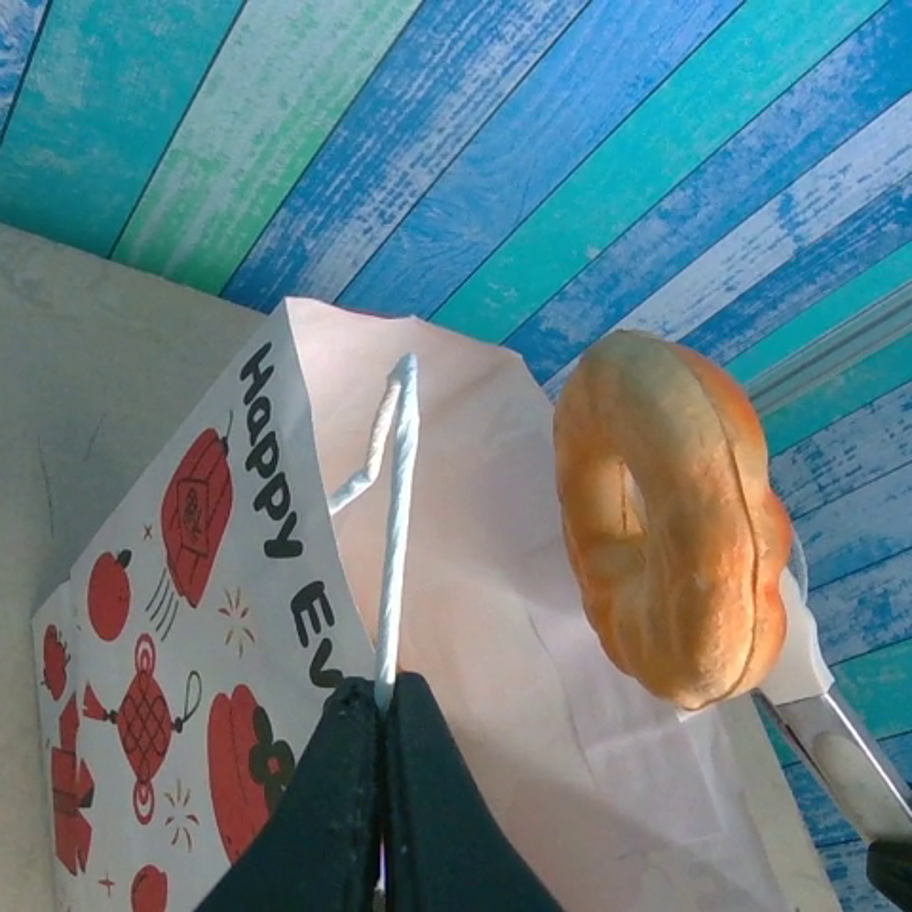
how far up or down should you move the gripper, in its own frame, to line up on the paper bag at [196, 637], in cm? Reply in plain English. In the gripper's frame, the vertical correction needed to align with the paper bag at [196, 637] is 8.8 cm down.
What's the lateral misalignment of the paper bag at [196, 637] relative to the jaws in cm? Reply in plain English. Measured left/right from the fingertips, the paper bag sits 5.9 cm left.
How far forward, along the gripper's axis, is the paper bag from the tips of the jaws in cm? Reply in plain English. Ignoring sideways offset, the paper bag is ahead of the fingertips along the tool axis by 11.6 cm.
